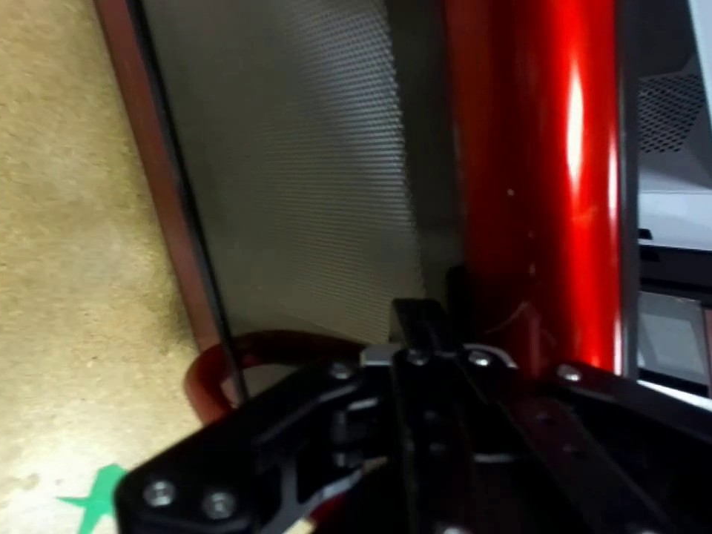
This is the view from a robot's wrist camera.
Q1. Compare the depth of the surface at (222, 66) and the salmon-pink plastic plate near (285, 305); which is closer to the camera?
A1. not in frame

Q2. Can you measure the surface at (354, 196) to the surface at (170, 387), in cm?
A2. about 25.7 centimetres

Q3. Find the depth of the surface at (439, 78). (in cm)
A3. about 15.5 centimetres

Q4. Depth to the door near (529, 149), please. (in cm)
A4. about 13.6 centimetres

